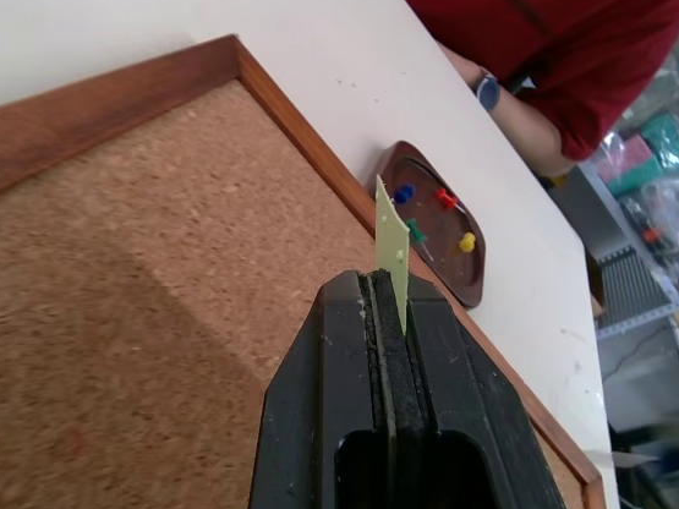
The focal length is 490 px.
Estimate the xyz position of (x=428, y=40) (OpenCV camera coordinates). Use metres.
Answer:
(0.098, -0.235, 0.525)

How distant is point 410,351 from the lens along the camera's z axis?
69mm

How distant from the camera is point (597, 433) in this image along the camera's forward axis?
35.5 centimetres

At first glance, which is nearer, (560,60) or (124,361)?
(124,361)

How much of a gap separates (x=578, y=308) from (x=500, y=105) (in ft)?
1.186

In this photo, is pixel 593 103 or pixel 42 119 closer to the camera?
pixel 42 119

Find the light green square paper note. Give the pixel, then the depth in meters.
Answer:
(393,244), 0.093 meters

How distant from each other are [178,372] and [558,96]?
73.0cm

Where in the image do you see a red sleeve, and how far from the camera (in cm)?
(547, 27), 62.0 cm

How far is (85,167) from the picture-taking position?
0.425 ft

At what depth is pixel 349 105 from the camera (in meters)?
0.292

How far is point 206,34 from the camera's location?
0.691 ft

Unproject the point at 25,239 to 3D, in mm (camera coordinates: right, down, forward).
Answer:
(-74, -4, 110)

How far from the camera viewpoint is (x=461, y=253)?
0.295 m

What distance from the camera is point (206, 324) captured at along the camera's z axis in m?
0.136

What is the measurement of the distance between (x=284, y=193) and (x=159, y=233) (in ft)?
0.202

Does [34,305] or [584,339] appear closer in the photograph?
[34,305]

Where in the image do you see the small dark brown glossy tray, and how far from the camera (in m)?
(470, 274), 0.291 m

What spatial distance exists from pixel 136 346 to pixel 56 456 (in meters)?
0.030

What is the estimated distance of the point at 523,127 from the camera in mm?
725
